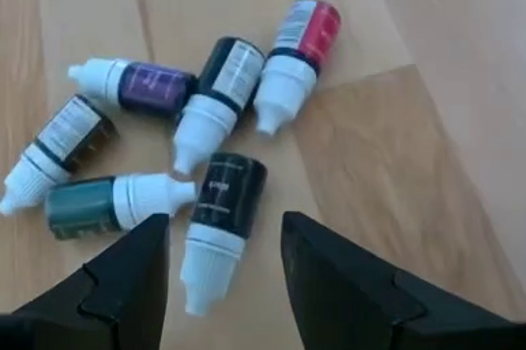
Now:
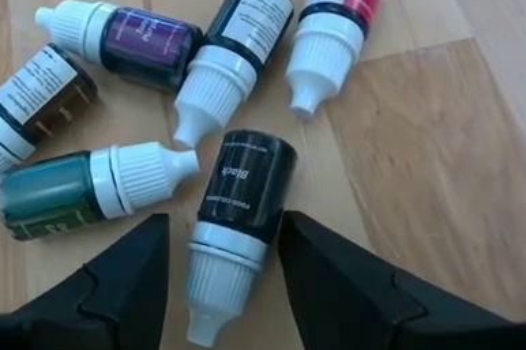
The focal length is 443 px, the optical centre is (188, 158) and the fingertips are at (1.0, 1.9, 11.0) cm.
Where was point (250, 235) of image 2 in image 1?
[231, 232]
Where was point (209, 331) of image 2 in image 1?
[202, 304]
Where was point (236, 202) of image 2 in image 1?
[220, 208]
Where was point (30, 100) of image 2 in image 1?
[67, 140]
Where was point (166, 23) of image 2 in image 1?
[167, 73]
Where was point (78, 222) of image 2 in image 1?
[101, 231]
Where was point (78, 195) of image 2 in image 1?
[102, 211]
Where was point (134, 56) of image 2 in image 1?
[143, 101]
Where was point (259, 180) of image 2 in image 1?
[237, 191]
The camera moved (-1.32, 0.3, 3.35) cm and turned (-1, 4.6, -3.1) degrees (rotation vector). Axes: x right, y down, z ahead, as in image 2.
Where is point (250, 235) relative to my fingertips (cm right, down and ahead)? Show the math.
Same point in image 1: (231, 232)
Lens distortion: small
With the camera's turn undone = (231, 232) rotated by (1, -4.6, 3.1) degrees = (191, 225)
Parallax in x = 191 - 250 = -59 px
Pixels from centre = 191 - 188 = 3 px
Depth = (focal length * move right - pixels from centre * move ahead) / parallax = (443 * (-1.32) - 3 * 3.35) / (-59) = (-584.76 - 10.05) / (-59) = -594.81 / (-59) = 10.1 cm
Right of the camera = (x - centre x) * depth / focal length = (250 - 188) * 10.1 / 443 = 1.4 cm
Down from the camera = (y - centre y) * depth / focal length = (235 - 158) * 10.1 / 443 = 1.8 cm
Offset = (right, down, depth) - fingertips = (1.4, 1.8, 10.1) - (1.0, 1.9, 11.0) = (0.4, -0.1, -0.9) cm
Is that point where the fingertips would close? yes
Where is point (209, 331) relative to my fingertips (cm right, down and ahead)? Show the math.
Same point in image 1: (202, 304)
Lens distortion: small
With the camera's turn undone = (202, 304) rotated by (1, -4.6, 3.1) degrees = (159, 295)
Parallax in x = 159 - 209 = -50 px
Pixels from centre = 159 - 188 = -29 px
Depth = (focal length * move right - pixels from centre * move ahead) / parallax = (443 * (-1.32) - (-29) * 3.35) / (-50) = (-584.76 - (-97.15)) / (-50) = -487.61 / (-50) = 9.8 cm
Right of the camera = (x - centre x) * depth / focal length = (209 - 188) * 9.8 / 443 = 0.5 cm
Down from the camera = (y - centre y) * depth / focal length = (331 - 158) * 9.8 / 443 = 3.8 cm
Offset = (right, down, depth) - fingertips = (0.5, 3.8, 9.8) - (1.0, 1.9, 11.0) = (-0.5, 1.9, -1.2) cm
Is that point where the fingertips would close? maybe
